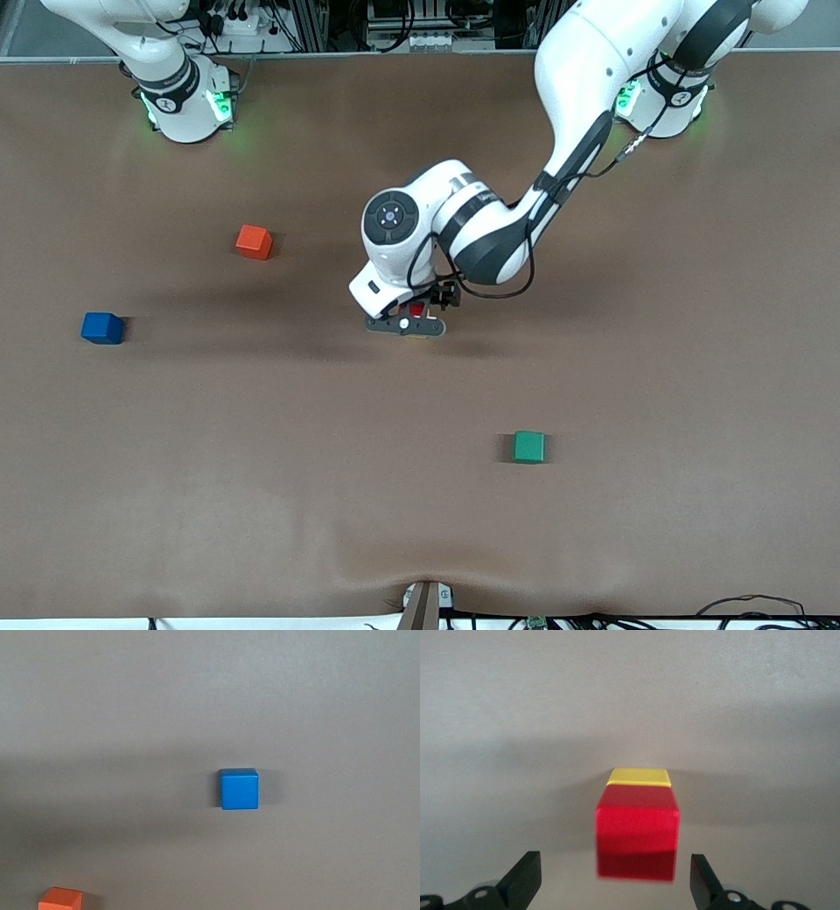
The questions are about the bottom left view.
### Estimate the blue block seen at (239, 787)'s real width, not how big it looks in the image.
[A] 0.078 meters
[B] 0.052 meters
B

### Depth of the blue block seen at (239, 787) from the viewer?
[A] 0.281 meters
[B] 0.521 meters
B

